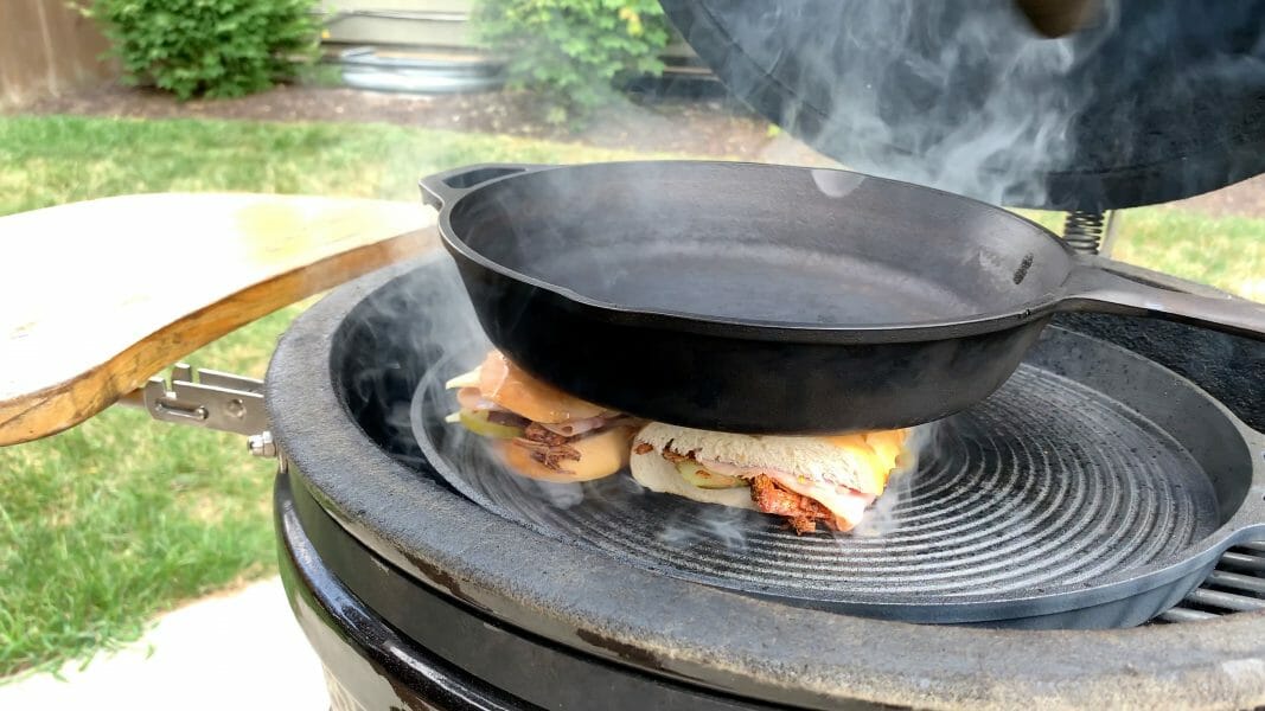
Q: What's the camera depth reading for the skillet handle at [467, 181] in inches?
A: 27.4 in
